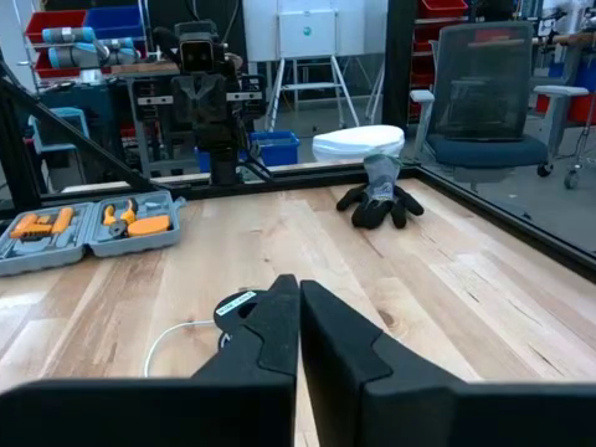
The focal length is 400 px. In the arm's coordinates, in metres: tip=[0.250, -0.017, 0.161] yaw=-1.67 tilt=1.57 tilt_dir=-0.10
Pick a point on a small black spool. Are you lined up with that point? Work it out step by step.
Small black spool: at (236, 306)
Going straight down, the gripper lands: below the picture
Gap right in the picture ≈ -0.045 m
Gap up in the picture ≈ 0.206 m
Picture right, in the arm's axes = (cos(yaw), sin(yaw)) = (cos(-1.67), sin(-1.67)) = (-0.099, -0.995)
Picture up, in the arm's axes = (-sin(yaw), cos(yaw)) = (0.995, -0.099)
Move = gap right · picture right + gap up · picture up = -0.045 · (-0.099, -0.995) + 0.206 · (0.995, -0.099) = (0.209, 0.024) m
Target = tip + move = (0.250, -0.017) + (0.209, 0.024) = (0.459, 0.007) m
Distance to move = √(0.209² + 0.024²) = 0.210 m
Lined up (within 0.02 m)? 0.210 ≥ 0.02, so no
